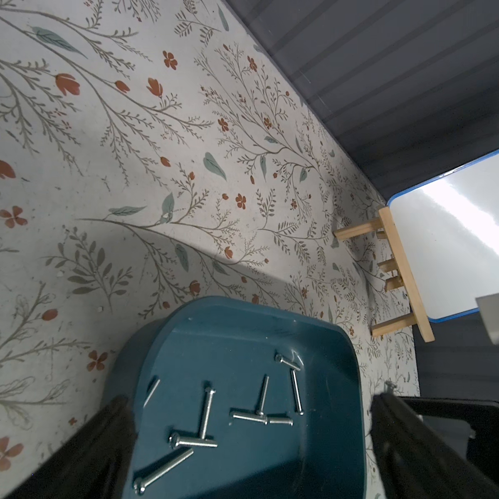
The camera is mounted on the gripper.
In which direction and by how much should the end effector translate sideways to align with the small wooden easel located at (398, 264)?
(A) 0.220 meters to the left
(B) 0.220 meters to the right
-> (B) 0.220 meters to the right
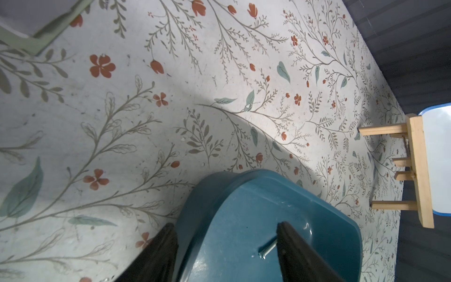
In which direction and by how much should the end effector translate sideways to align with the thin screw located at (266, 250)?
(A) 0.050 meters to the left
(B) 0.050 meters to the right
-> (B) 0.050 meters to the right
